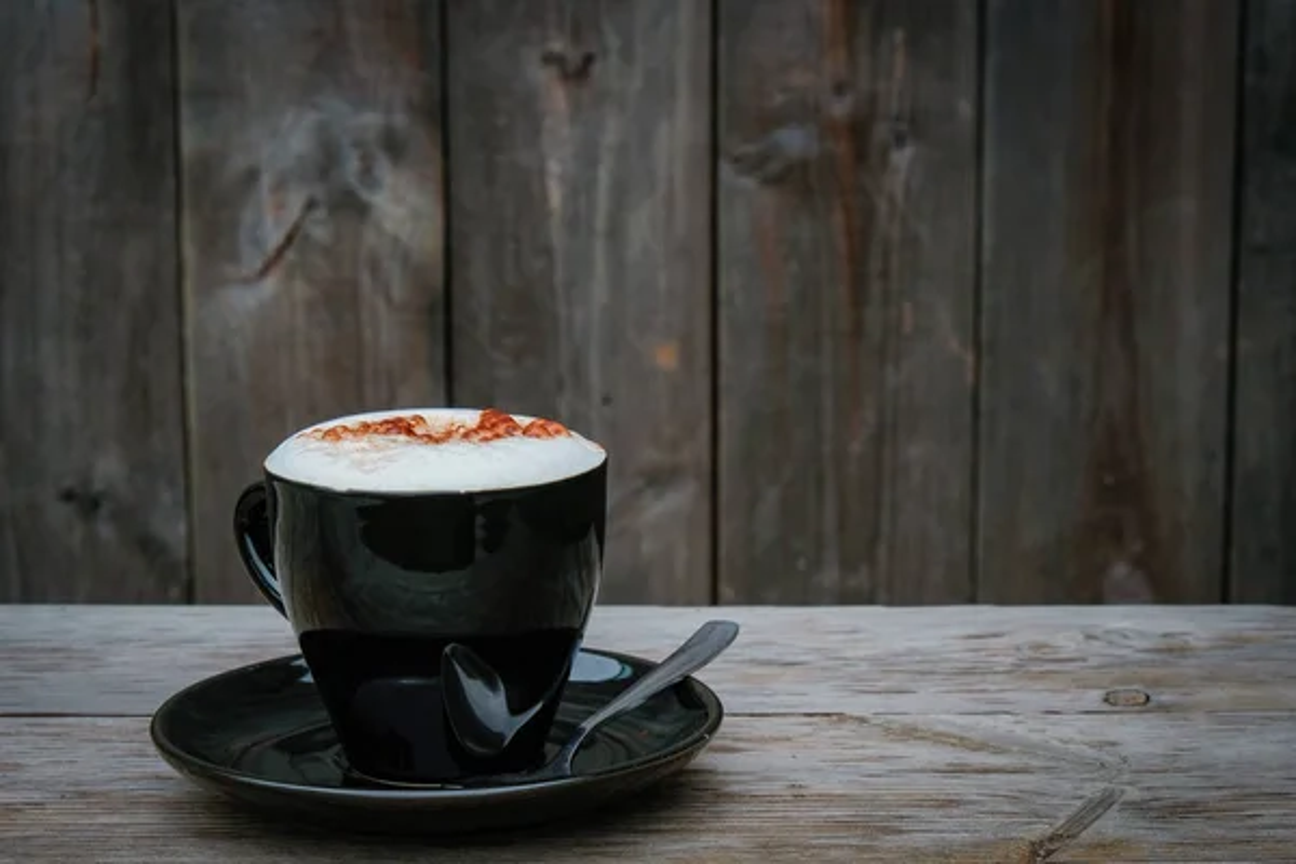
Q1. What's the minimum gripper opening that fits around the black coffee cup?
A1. That'd be about 3.7 in.

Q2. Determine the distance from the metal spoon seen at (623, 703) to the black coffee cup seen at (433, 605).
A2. Somewhere around 2.9 in.

